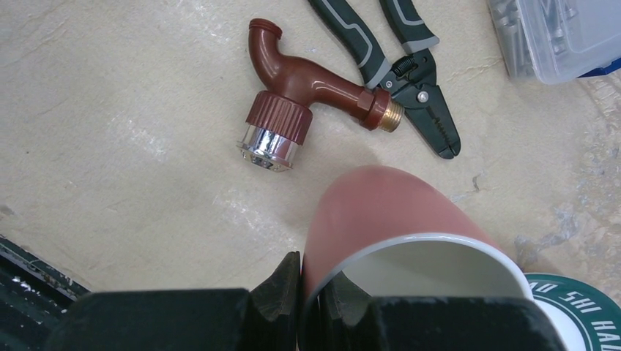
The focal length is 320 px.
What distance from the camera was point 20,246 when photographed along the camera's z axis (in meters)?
0.22

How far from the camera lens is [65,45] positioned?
19.6cm

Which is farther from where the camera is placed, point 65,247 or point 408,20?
point 65,247

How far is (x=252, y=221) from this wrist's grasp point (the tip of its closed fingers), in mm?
98

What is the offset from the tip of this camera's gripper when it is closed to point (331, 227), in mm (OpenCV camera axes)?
(8, -17, -21)

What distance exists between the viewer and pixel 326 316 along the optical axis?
82 millimetres

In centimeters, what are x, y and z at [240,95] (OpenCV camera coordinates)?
(-5.0, -5.6, 21.1)

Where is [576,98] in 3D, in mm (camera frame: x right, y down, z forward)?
(191, -60, 230)

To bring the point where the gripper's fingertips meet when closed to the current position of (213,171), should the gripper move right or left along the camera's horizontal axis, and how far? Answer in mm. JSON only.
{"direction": "left", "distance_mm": 69}

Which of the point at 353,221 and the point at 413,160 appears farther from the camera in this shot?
the point at 413,160

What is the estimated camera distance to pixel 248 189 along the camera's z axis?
8.94 inches

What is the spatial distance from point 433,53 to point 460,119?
5.0 cm

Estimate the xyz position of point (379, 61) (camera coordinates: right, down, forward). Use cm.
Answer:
(4.1, -7.5, 20.2)

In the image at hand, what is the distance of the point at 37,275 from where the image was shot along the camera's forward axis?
0.751ft

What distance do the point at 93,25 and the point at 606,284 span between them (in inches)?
17.26

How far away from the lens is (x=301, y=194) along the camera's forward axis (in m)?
0.23

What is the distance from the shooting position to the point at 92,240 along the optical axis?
0.23 m

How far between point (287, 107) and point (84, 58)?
0.14m

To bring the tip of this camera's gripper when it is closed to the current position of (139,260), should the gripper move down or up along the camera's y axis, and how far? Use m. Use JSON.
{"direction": "down", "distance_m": 0.024}

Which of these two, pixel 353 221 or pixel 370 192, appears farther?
pixel 370 192

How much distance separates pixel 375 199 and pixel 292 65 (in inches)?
4.13

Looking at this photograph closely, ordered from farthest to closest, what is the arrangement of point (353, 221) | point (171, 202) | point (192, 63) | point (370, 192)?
point (171, 202) > point (192, 63) > point (370, 192) > point (353, 221)

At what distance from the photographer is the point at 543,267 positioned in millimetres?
263

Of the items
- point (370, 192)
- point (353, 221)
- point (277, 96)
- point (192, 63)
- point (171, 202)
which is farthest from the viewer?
point (171, 202)

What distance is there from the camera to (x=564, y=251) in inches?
10.26

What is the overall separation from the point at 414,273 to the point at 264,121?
11.5 cm

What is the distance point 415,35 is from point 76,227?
26.6 centimetres
